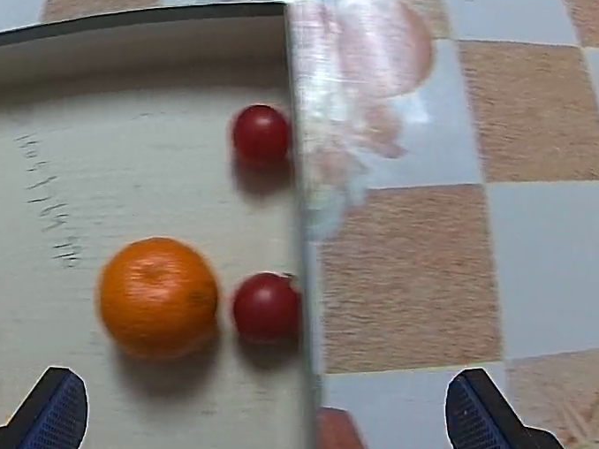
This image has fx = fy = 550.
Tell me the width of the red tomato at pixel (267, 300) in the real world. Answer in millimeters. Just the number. 22
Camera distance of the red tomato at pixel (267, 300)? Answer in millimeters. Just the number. 168
